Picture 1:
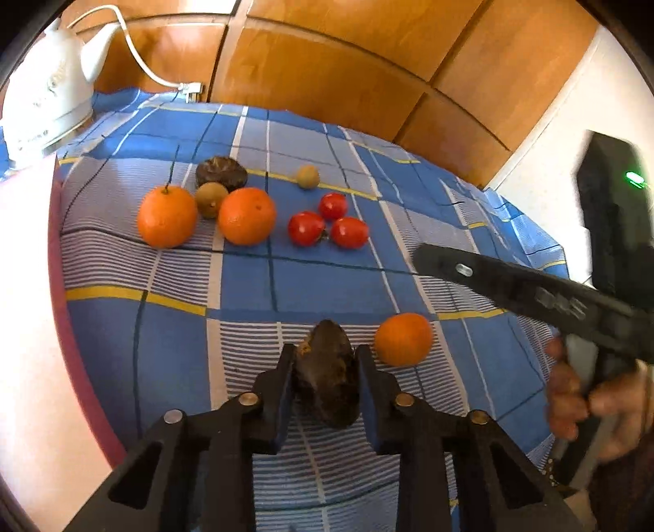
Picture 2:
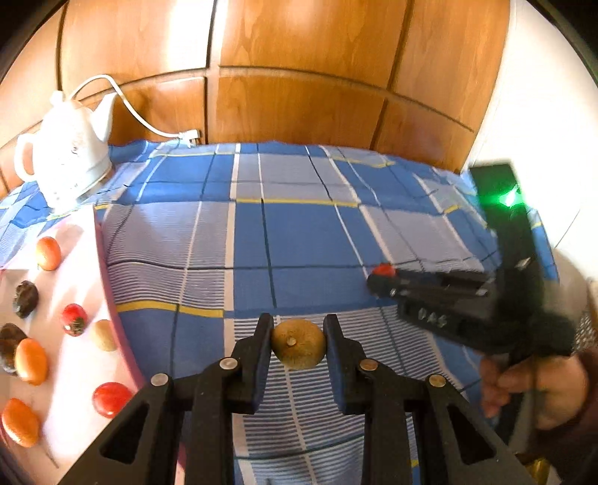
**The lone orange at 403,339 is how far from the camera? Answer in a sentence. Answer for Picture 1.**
The lone orange at 403,339 sits about 14.1 cm away.

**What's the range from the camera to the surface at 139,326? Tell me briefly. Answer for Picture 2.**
Estimated at 14.1 cm.

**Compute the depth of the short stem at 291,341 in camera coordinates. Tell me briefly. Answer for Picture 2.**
Depth: 10.2 cm.

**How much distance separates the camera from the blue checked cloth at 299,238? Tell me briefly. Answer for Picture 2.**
Looks like 24.4 cm.

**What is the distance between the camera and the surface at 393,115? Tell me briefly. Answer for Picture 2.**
Maybe 43.9 cm.

